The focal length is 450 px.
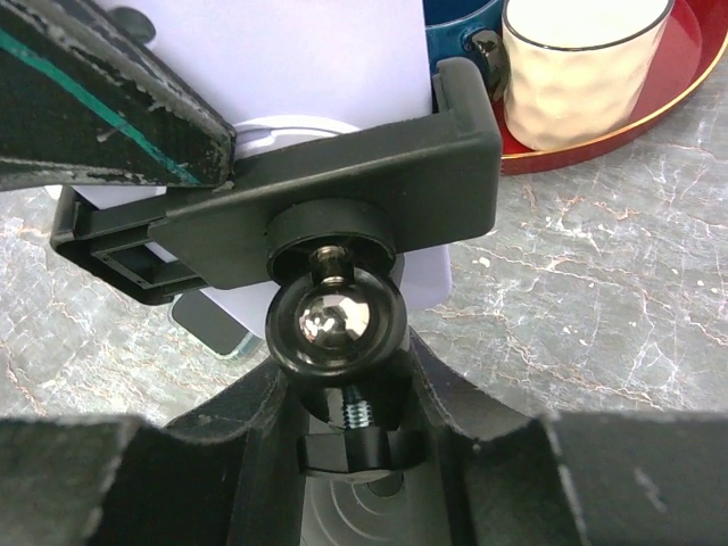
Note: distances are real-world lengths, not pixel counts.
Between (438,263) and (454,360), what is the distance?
141 mm

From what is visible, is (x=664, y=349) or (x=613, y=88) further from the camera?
(x=613, y=88)

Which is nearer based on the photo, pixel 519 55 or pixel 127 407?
pixel 519 55

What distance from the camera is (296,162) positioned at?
0.272ft

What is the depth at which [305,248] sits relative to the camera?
9.0 cm

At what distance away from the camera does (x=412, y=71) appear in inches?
2.99

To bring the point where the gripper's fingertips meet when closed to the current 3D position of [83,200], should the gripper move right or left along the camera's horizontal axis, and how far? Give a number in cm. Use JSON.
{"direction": "left", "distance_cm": 5.8}

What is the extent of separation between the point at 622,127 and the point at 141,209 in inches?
11.35

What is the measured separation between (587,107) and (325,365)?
255 millimetres

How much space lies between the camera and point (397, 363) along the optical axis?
0.088 m

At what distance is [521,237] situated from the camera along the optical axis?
0.938 ft

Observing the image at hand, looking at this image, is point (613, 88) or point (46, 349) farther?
point (46, 349)

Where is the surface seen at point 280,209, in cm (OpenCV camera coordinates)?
(-1.6, -1.2, 8.6)

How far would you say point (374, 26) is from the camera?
0.069 m

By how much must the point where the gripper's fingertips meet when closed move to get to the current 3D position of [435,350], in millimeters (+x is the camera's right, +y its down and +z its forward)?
(45, 24, 112)

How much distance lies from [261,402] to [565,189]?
273 millimetres

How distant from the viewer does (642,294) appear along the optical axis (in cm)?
24.8

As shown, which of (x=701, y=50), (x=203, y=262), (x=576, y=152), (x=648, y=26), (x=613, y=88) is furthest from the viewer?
(x=701, y=50)

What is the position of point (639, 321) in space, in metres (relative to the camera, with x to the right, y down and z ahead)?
(0.152, 0.026, 0.241)

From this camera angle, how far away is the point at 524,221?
0.955 feet

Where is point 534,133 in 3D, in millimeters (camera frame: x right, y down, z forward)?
(115, -94, 295)

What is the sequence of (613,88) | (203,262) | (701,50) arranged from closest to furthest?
(203,262) < (613,88) < (701,50)

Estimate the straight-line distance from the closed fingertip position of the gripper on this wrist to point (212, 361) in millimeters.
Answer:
180

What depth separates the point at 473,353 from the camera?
0.838 feet

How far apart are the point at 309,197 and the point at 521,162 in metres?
0.244

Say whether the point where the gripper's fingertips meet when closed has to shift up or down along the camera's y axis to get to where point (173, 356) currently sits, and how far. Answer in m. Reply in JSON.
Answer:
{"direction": "down", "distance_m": 0.036}

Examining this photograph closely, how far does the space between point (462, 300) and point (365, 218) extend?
199 millimetres
